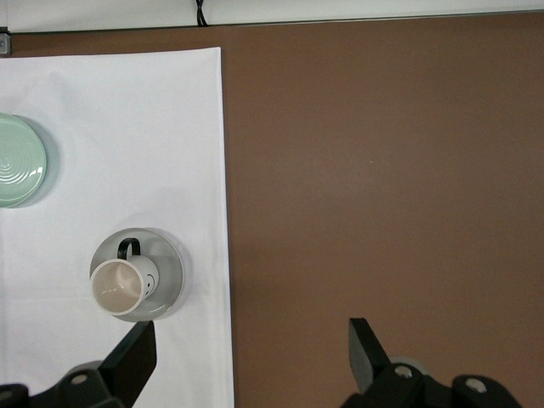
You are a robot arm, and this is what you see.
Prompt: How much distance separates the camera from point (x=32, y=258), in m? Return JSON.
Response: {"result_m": 0.660}

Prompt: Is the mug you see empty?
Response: Yes, the mug looks empty.

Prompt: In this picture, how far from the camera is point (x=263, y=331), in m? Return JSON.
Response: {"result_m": 0.642}

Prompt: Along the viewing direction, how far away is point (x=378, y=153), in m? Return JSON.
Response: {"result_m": 0.634}

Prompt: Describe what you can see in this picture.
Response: A white mug with a black handle rests on a gray plate on a white sheet, with part of a pale green plate at the left edge, a bare brown surface to the right, and black gripper parts along the bottom.

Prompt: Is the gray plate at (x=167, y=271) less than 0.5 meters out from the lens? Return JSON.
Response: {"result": false}

